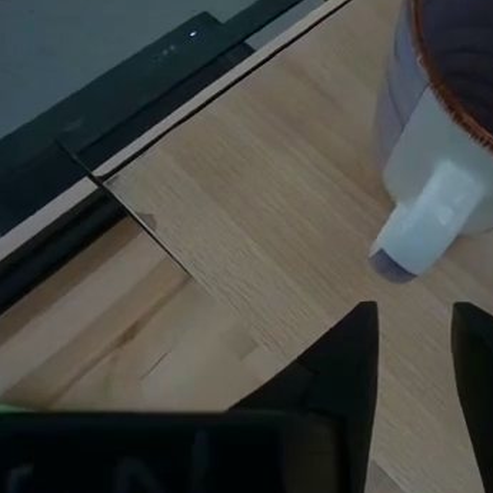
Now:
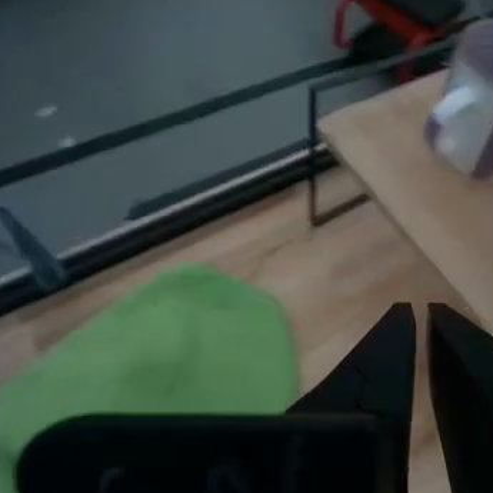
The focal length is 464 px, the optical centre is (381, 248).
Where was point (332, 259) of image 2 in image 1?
[223, 327]
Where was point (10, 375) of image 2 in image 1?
out of view
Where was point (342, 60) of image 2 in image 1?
out of view
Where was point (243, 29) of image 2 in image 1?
out of view
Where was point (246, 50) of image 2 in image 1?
out of view
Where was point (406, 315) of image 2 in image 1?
on the gripper
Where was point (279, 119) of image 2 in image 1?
out of view
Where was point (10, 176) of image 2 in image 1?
out of view
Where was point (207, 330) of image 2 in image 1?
out of view
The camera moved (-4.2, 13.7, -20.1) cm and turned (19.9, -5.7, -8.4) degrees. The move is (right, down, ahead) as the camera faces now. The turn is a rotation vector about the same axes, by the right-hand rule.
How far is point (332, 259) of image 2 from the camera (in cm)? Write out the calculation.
Same point in image 1: (223, 327)
Lens distortion: small
Without the rotation = (223, 327) rotated by (-19.9, 5.7, 8.4) degrees = (235, 480)
Shift in y = 480 − 259 = 221 px
Pixels from centre = 480 − 248 = 232 px
Depth = (focal length × move down − pixels from centre × move ahead) ÷ shift = (464 × 13.7 − 232 × (-20.1)) ÷ 221 = (6356.8 − (-4663.2)) ÷ 221 = 11020 ÷ 221 = 49.9 cm
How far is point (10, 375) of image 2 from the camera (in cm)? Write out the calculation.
Same point in image 1: out of view, so can't triangulate
Depth ≈ 38.9 cm
